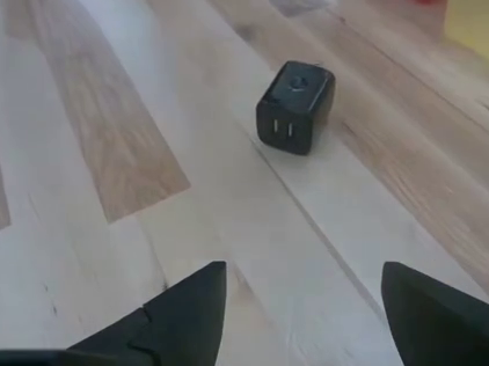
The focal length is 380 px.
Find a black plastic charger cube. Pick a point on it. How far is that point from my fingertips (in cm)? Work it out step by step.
Where the fingertips would meet: at (307, 274), depth ≈ 10.9 cm
Black plastic charger cube: at (293, 108), depth ≈ 18.9 cm
Ahead = object depth - fingertip depth = 18.9 - 10.9 = 8.0 cm
Right of the fingertips ≈ 0.1 cm
Down from the fingertips ≈ -7.0 cm
Distance = sqrt(ahead^2 + right^2 + down^2) = sqrt(8.0^2 + 0.1^2 + (-7.0)^2) = 10.6 cm
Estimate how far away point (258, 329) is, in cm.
15.8
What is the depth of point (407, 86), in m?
0.244
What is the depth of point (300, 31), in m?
0.283
